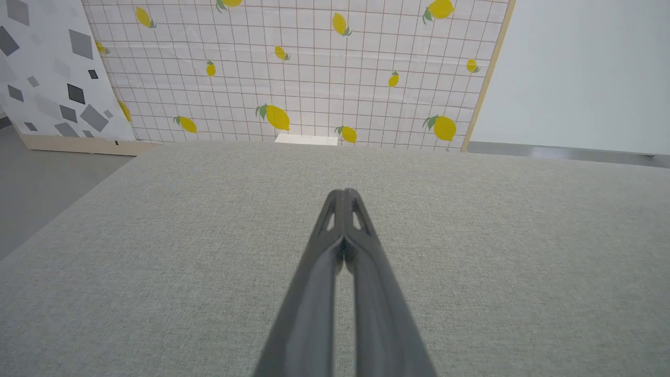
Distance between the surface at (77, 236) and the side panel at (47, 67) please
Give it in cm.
105.1 cm

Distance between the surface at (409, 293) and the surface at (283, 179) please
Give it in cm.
20.0 cm

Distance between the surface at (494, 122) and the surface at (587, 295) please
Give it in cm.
103.6 cm

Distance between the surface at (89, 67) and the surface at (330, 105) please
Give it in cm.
82.7 cm

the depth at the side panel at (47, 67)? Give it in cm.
84.4 cm

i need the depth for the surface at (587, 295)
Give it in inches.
7.6 in

